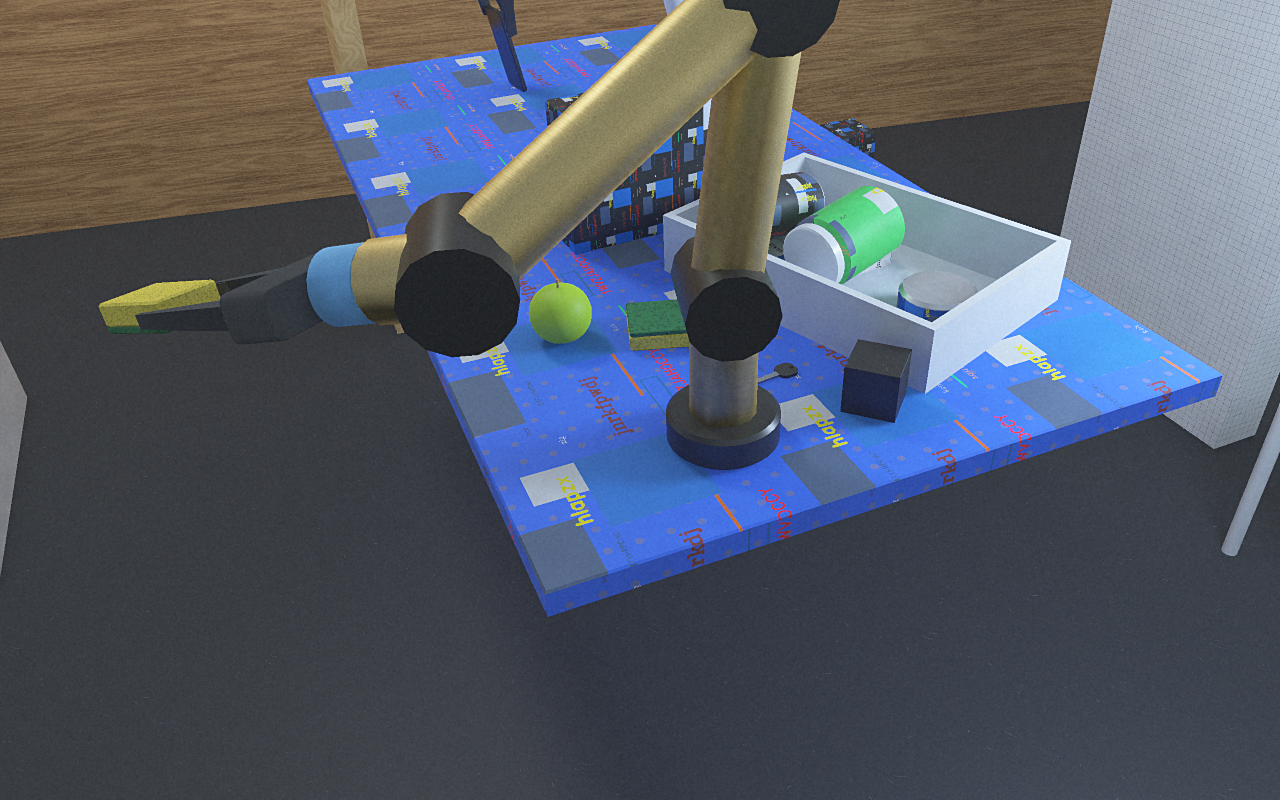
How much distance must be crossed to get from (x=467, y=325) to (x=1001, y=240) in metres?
0.736

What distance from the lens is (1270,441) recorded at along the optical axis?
1.808 m

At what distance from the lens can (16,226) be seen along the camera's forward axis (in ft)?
10.989

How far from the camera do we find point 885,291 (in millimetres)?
1186

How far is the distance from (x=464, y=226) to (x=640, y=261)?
24.25 inches

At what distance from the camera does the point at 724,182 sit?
0.799 m

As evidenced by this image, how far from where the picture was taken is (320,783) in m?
1.635

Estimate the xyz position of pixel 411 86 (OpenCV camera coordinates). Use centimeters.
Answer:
(-42.3, -58.0, 187.4)

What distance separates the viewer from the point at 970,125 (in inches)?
150.81

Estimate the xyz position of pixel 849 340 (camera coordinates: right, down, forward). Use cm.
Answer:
(22.1, -6.3, 107.0)

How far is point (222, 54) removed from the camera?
3.195m

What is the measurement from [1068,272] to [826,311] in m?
1.675

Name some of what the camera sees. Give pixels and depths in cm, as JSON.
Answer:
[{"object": "key", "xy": [780, 372], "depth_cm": 105.8}, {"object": "can", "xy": [933, 293], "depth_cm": 110.9}]

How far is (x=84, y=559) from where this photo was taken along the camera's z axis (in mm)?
2084

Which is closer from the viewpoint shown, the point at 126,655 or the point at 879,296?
the point at 879,296

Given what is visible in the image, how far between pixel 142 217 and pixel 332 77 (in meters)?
1.847

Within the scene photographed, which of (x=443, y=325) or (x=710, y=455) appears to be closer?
(x=443, y=325)

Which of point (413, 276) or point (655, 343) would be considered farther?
point (655, 343)
